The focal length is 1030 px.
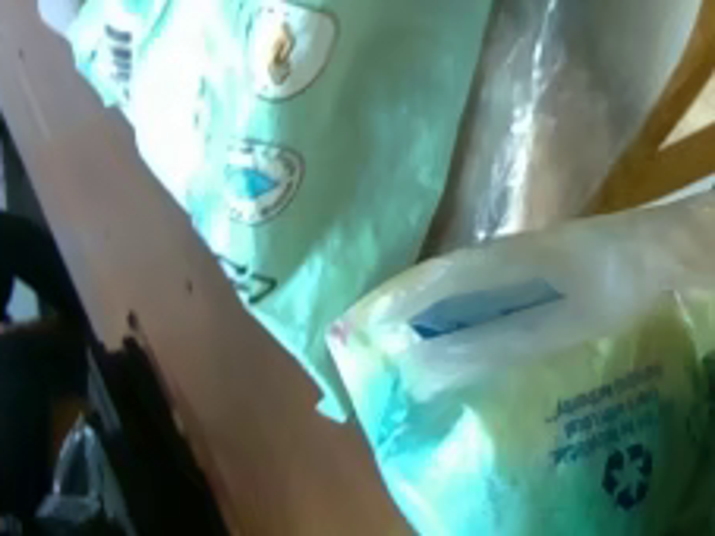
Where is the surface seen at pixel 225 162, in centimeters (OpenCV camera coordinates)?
(-1.4, -1.2, 12.5)

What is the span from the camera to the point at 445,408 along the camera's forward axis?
3.04 inches

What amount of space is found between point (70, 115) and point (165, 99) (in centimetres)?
38.6

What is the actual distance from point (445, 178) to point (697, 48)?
3.9 centimetres

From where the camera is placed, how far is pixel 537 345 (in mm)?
79

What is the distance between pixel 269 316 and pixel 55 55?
0.428 meters

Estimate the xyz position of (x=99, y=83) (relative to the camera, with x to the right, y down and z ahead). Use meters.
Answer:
(-0.038, -0.029, 0.170)

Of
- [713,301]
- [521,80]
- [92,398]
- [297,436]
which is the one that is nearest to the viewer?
[713,301]

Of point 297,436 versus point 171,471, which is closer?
point 297,436

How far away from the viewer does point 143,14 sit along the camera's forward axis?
5.64 inches

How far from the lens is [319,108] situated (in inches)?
4.55

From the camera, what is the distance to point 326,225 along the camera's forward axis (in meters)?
0.130

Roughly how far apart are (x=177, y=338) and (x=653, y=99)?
12.00 inches

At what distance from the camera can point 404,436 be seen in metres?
0.081

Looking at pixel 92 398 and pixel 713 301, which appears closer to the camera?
pixel 713 301

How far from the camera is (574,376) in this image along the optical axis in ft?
0.251

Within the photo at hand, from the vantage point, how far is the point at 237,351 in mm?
334

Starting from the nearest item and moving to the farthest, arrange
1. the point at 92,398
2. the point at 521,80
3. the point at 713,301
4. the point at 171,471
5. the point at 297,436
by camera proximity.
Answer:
1. the point at 713,301
2. the point at 521,80
3. the point at 297,436
4. the point at 171,471
5. the point at 92,398

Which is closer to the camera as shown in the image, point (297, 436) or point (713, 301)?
point (713, 301)

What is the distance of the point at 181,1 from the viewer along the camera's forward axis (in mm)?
136

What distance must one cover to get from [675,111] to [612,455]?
0.166 feet

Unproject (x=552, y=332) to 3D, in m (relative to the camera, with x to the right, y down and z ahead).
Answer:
(0.016, 0.005, 0.080)

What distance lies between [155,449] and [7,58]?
0.333 metres
